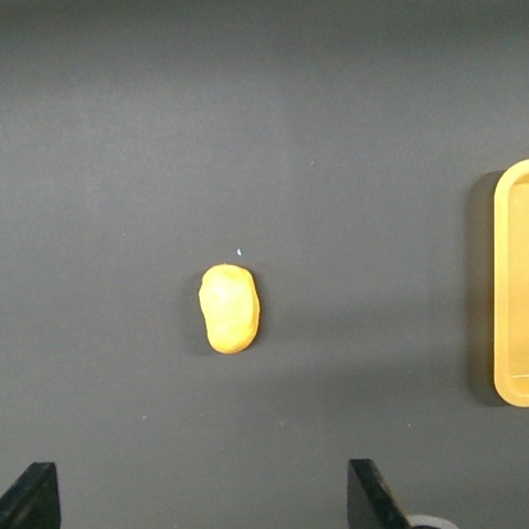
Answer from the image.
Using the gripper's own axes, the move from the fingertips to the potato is 0.2 centimeters right, 2.9 centimeters up and 33.6 centimeters forward.
